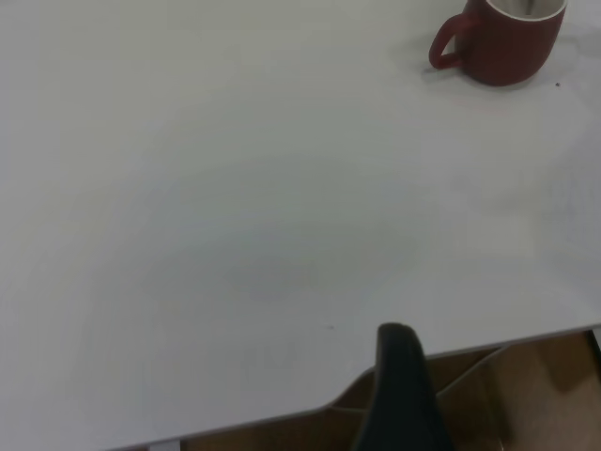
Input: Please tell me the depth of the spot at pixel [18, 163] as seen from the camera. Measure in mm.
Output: Around 534 mm
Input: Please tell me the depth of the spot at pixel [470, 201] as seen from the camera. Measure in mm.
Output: Around 528 mm
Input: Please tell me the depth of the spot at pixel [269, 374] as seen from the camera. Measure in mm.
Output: Around 458 mm
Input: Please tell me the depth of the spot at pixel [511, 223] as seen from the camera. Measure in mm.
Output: Around 520 mm
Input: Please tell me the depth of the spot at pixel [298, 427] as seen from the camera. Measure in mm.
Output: Around 1155 mm
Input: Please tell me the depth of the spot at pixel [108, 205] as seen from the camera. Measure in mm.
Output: Around 518 mm
